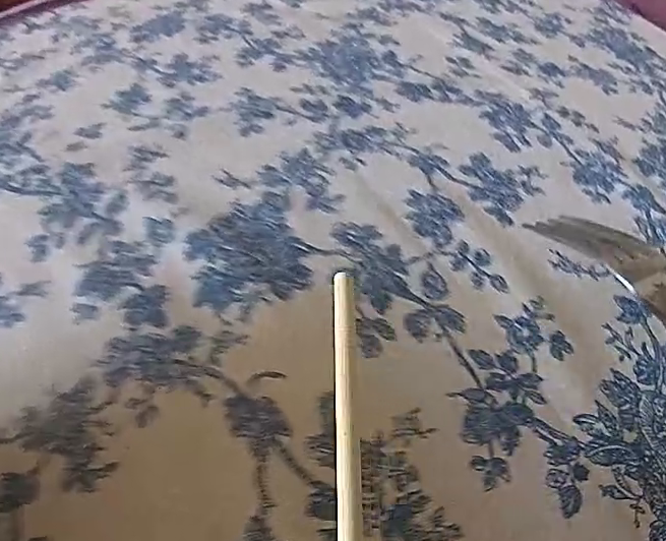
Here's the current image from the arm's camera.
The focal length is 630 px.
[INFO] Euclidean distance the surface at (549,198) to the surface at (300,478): 7.0 inches.
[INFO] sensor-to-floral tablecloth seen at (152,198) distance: 11.0 inches.
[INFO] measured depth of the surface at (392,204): 10.7 inches.
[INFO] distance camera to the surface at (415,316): 8.7 inches.
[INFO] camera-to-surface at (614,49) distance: 17.4 inches.
